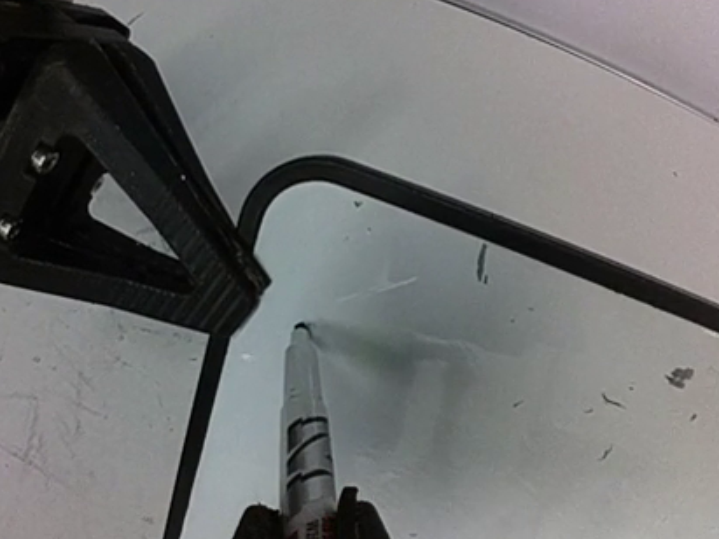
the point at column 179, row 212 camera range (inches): 5.3
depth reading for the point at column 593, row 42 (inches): 21.1
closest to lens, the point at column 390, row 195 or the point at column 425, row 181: point at column 390, row 195
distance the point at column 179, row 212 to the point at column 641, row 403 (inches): 4.8
